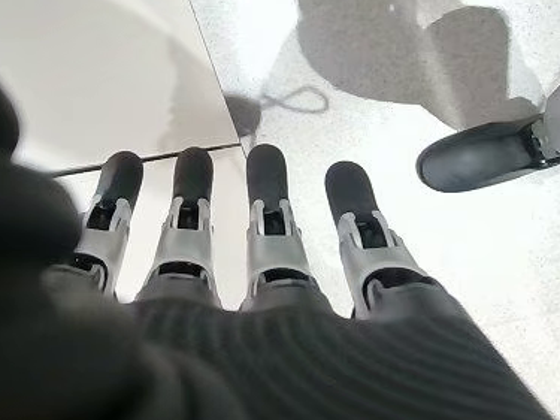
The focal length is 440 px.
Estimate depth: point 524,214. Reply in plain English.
The depth is 52.5 centimeters.

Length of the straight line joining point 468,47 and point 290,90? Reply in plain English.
That's roughly 18.8 centimeters.

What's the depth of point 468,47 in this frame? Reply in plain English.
Roughly 50.6 centimeters.

